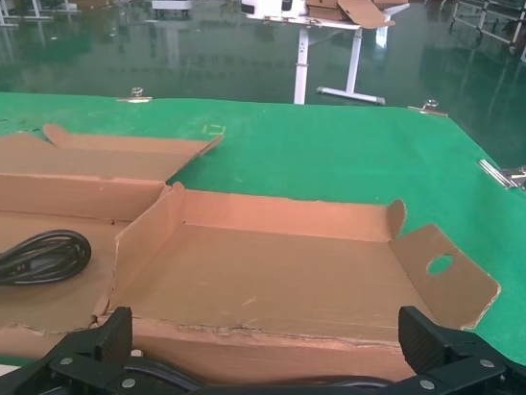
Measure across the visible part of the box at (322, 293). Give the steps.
True size ≈ 25.6 cm
Edges: (114, 277), (489, 306)
Size in pixels = √((489 - 114)² + (306 - 277)²) = 376 px
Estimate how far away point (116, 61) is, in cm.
344.3
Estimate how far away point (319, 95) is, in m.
2.636
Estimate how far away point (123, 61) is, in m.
3.444
